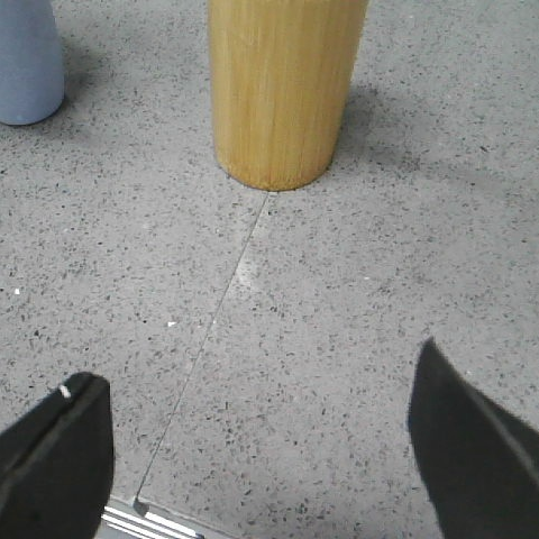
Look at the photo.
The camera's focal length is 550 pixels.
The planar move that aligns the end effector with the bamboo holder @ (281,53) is 1.2 centimeters right and 6.9 centimeters up.
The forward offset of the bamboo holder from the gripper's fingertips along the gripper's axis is 18.4 centimeters.
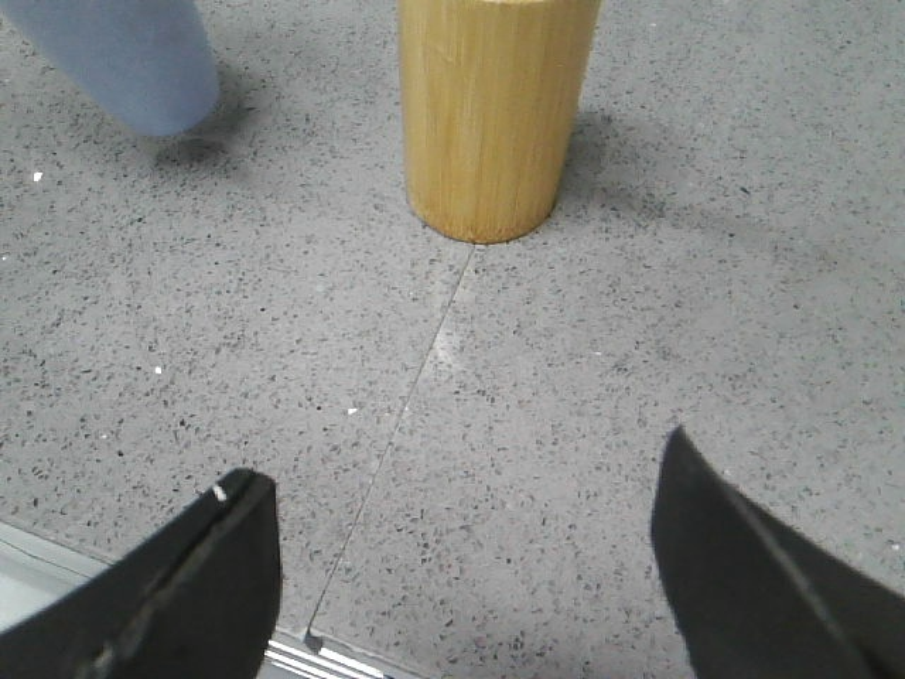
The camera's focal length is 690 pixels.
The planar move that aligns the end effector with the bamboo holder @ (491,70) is 1.2 centimeters right and 6.8 centimeters up.
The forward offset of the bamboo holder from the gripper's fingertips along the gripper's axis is 18.4 centimeters.
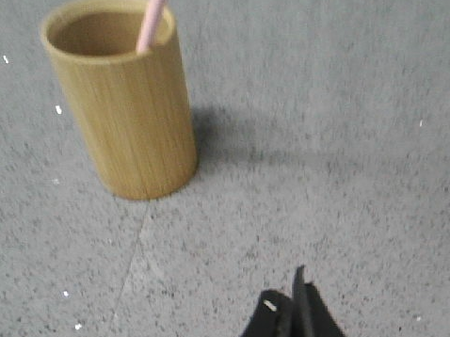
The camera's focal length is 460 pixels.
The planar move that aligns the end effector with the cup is 10.1 centimeters left and 2.8 centimeters up.
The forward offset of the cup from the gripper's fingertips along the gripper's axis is 19.4 centimeters.
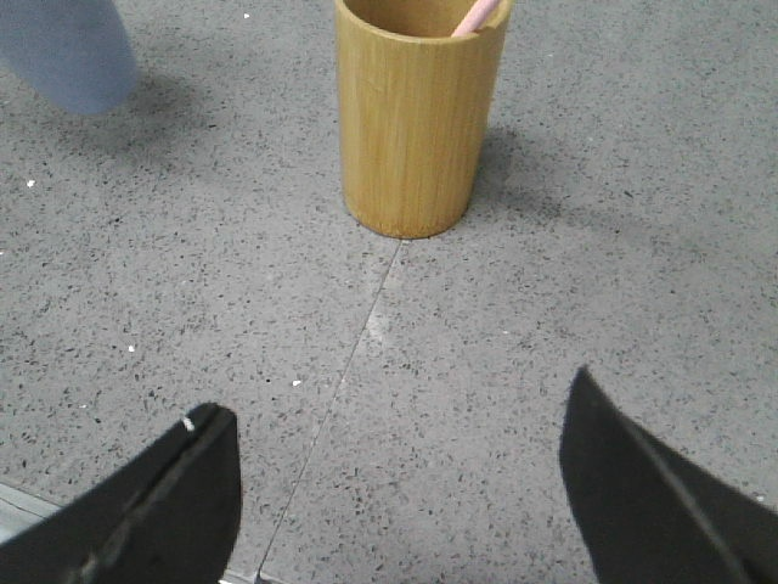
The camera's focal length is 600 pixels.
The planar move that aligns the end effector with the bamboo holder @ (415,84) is 0.9 centimeters right and 5.8 centimeters up.
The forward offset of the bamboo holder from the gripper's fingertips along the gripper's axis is 18.3 centimeters.
